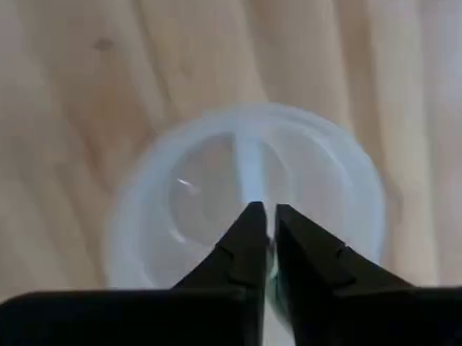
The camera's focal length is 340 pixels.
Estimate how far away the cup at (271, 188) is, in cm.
18.2
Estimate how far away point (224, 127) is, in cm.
16.7
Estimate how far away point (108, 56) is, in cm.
14.5
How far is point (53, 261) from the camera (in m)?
0.160
